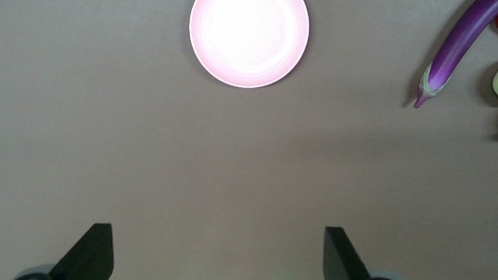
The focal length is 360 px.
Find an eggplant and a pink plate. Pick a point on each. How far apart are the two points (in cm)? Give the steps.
Eggplant: pixel (470, 38), depth ≈ 57.1 cm
Pink plate: pixel (249, 26), depth ≈ 61.1 cm
Offset across the image ≈ 35.5 cm
Depth offset = 61.1 − 57.1 = 4.0 cm
Straight-line distance = √(offset across the image² + depth offset²) = √(35.5² + 4.0²) = 35.7 cm
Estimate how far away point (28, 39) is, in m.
0.642
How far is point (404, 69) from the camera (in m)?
0.622
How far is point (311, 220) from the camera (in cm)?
68.6
